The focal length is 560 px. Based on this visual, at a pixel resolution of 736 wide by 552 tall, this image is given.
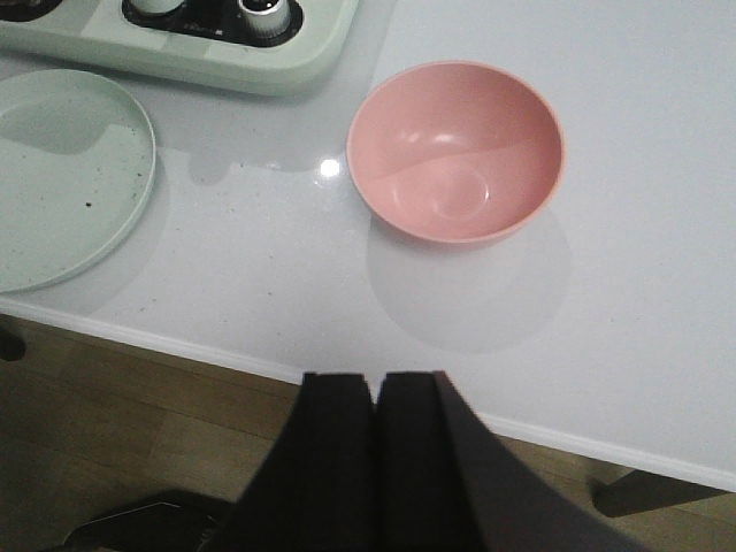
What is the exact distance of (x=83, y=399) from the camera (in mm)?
1189

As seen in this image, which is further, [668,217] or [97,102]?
[97,102]

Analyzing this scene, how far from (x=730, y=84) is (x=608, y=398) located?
0.267 metres

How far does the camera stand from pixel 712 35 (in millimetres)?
452

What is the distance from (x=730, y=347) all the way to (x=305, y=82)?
32.9cm

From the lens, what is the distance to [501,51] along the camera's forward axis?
45.7cm

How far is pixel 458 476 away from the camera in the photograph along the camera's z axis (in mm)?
80

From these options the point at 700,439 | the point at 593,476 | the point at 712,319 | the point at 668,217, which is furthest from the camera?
the point at 593,476

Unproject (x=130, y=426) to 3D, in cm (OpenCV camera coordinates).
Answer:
(-47.7, 33.3, 116.4)

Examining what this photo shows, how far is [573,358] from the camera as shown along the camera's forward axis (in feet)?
1.174

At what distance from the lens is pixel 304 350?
0.368m

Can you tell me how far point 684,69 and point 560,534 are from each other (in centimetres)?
47.0

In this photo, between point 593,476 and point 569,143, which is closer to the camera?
point 569,143

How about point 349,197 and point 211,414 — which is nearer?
point 349,197

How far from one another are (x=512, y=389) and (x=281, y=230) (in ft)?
0.619

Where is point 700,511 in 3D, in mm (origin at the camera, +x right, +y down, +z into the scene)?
(629, 465, 1067)

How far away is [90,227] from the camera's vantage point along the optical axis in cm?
40.3

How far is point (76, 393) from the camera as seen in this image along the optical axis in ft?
3.922

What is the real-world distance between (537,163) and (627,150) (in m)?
0.078

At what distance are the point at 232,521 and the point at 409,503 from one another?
0.024 metres

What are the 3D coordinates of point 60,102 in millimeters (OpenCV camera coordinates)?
(-238, -125, 448)

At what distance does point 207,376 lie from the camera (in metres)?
1.189

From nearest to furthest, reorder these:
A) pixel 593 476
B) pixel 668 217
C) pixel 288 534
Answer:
1. pixel 288 534
2. pixel 668 217
3. pixel 593 476
